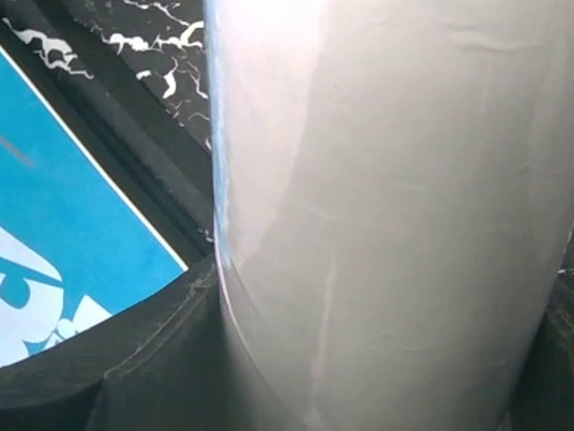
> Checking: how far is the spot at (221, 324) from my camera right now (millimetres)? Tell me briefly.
Measured from the camera, the spot at (221, 324) is 113 millimetres away.
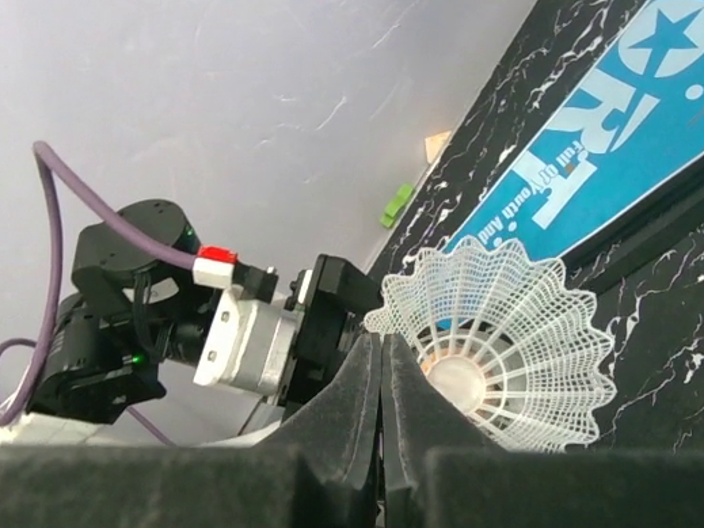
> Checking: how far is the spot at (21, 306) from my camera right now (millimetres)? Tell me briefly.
Measured from the camera, the spot at (21, 306) is 707 millimetres away.
